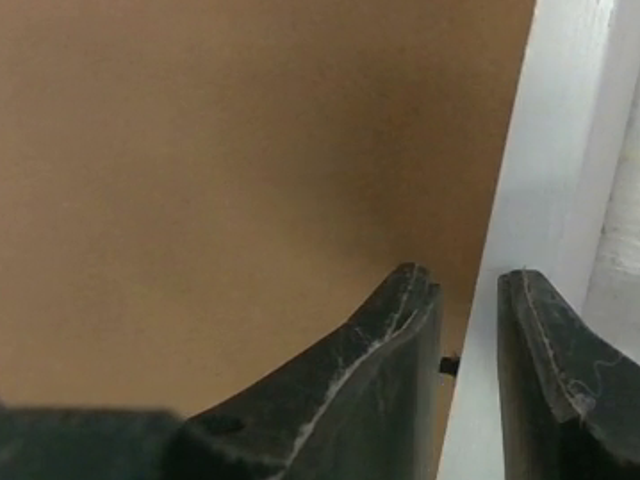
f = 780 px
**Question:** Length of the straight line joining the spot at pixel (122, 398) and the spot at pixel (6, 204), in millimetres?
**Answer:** around 81 millimetres

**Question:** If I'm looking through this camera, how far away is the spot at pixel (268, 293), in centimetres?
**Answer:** around 22.3 centimetres

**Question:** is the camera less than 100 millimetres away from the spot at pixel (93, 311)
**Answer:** no

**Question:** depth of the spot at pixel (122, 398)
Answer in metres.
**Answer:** around 0.268 metres

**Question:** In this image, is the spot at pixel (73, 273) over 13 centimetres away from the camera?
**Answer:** yes

